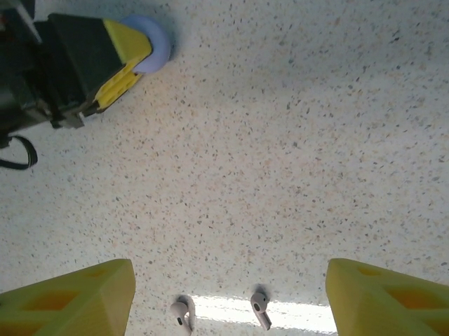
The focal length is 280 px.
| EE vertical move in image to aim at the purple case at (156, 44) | Up |
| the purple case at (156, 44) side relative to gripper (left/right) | Left |
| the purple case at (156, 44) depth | 9.2in |
